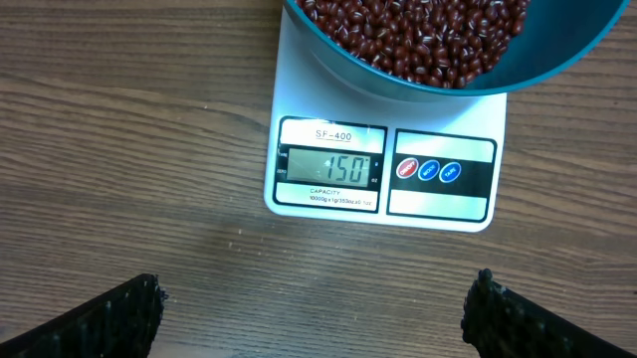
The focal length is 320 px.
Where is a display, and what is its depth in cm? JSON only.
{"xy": [332, 168], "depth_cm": 20.7}
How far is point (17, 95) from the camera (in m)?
0.212
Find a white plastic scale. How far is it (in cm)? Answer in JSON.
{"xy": [381, 160], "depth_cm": 20.7}
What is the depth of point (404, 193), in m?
0.210
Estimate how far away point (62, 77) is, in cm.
21.5
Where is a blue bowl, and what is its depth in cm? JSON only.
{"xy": [567, 24], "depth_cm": 15.2}
